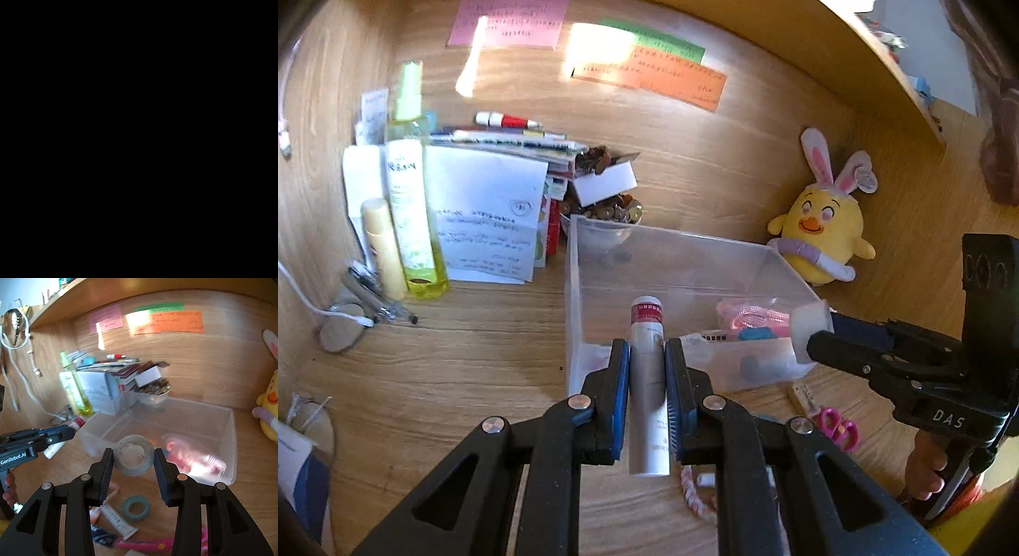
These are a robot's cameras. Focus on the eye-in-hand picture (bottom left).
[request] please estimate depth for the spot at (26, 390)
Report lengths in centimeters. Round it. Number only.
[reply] 30
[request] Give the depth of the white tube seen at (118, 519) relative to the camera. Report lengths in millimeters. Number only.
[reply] 142
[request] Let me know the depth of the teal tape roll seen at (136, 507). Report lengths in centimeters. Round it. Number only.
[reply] 17
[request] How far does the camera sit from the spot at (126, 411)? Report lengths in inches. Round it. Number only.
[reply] 14
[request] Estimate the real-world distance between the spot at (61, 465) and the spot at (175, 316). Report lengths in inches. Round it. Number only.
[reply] 19
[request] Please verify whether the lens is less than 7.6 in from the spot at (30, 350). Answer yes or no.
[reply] no
